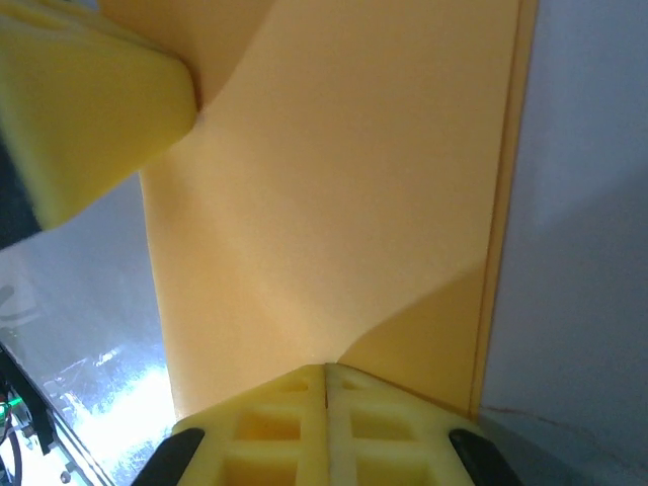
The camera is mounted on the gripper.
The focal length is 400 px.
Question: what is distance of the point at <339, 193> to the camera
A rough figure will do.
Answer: about 3 in

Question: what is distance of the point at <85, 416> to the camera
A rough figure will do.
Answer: about 10 in

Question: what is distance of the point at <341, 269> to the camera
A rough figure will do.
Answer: about 3 in

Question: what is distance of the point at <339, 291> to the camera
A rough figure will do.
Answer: about 3 in

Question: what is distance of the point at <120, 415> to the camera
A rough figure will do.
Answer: about 8 in

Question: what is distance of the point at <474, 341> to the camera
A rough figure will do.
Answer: about 3 in

